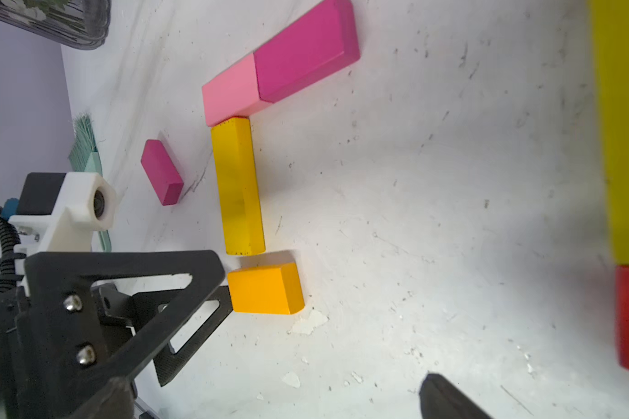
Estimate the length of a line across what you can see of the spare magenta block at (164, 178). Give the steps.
Actual size ≈ 6.7 cm
Edge pixels: (148, 139), (175, 203)
Size in pixels = √((175 - 148)² + (203 - 139)²) = 69 px
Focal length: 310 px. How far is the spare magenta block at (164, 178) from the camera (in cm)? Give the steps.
Distance from the camera = focal length × actual size / size in pixels = 310 × 6.7 / 69 = 30.1 cm
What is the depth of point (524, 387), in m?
0.124
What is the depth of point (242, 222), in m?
0.216
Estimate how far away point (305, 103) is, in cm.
18.4
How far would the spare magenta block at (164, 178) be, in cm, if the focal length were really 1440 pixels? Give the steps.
Distance from the camera = focal length × actual size / size in pixels = 1440 × 6.7 / 69 = 139.8 cm
